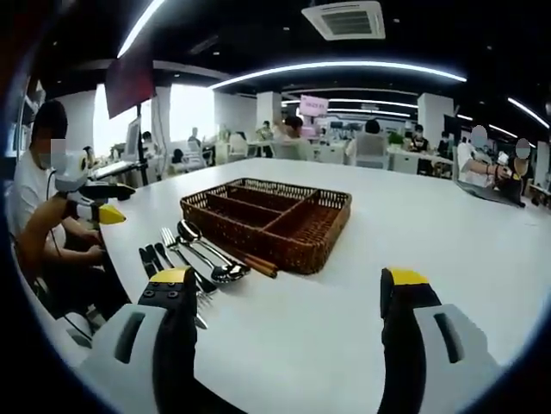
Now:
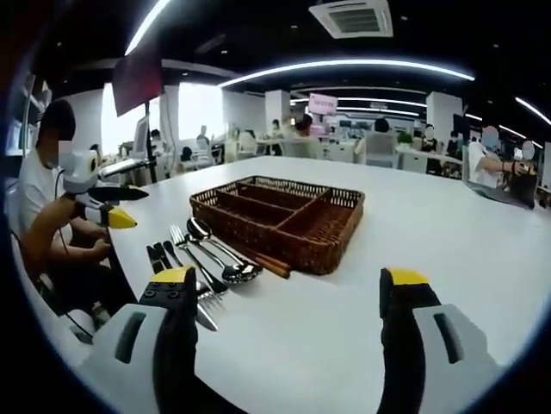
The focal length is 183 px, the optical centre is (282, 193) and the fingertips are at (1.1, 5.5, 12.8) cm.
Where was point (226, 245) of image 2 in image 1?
[215, 246]
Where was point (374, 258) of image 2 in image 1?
[362, 257]
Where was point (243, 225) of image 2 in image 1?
[231, 227]
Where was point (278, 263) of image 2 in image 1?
[265, 263]
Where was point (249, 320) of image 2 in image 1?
[237, 318]
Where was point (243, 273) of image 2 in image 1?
[231, 274]
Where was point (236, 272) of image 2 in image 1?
[224, 272]
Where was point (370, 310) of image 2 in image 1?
[356, 309]
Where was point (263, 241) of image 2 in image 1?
[251, 242]
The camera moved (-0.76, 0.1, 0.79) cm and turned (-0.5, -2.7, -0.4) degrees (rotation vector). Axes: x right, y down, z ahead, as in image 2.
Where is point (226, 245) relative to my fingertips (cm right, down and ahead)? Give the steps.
In image 1: (215, 246)
Lens distortion: small
Corrected for the turn = (215, 246) rotated by (0.5, 2.7, 0.4) degrees = (224, 243)
Shift in x = 224 - 226 = -2 px, too small to triangulate
Depth by eye ≈ 31.3 cm
Right of the camera ≈ -10.3 cm
Down from the camera ≈ 9.5 cm
Offset = (right, down, depth) - fingertips = (-10.3, 9.5, 31.3) - (1.1, 5.5, 12.8) = (-11.4, 4.0, 18.5) cm
If I closed now, would that point be between the fingertips? no
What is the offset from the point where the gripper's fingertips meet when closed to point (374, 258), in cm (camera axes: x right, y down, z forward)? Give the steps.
In image 1: (362, 257)
Lens distortion: too large to triangulate
Depth by eye ≈ 26.2 cm
Right of the camera ≈ 15.2 cm
Down from the camera ≈ 10.8 cm
Offset = (right, down, depth) - fingertips = (15.2, 10.8, 26.2) - (1.1, 5.5, 12.8) = (14.1, 5.3, 13.4) cm
If I closed now, would that point be between the fingertips? no
